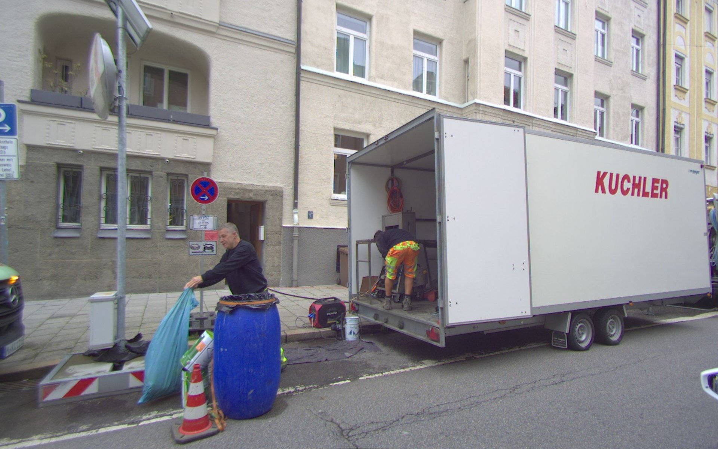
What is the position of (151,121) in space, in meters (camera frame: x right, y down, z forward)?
(-4.84, -2.35, 8.49)

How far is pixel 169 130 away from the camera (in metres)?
8.69

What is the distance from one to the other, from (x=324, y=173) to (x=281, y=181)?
1290mm

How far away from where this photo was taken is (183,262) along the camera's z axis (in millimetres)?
8878

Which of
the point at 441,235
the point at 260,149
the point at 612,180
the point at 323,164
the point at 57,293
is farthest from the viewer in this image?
the point at 323,164

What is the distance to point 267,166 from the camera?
32.6 feet

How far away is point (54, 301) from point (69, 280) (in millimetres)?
536

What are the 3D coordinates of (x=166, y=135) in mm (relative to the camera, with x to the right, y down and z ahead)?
(-4597, -2081, 8673)

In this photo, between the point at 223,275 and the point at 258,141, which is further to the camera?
the point at 258,141

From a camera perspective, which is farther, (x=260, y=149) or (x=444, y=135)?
(x=260, y=149)

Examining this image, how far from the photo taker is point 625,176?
5.65 metres

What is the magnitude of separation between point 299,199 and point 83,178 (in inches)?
193

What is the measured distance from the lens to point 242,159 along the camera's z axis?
31.5ft

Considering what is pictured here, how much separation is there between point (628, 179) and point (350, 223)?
4.44m

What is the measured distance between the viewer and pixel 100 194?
826 centimetres

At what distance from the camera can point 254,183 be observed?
9711 mm

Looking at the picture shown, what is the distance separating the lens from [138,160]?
27.6 feet

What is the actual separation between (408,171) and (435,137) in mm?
2892

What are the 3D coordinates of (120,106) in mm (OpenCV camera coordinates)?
(-2872, -1386, 4383)

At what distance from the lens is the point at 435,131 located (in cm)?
414

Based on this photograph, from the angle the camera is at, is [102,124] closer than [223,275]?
No

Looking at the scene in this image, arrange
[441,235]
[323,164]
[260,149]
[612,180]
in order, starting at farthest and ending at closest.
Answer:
[323,164], [260,149], [612,180], [441,235]

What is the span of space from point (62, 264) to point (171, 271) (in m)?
2.07
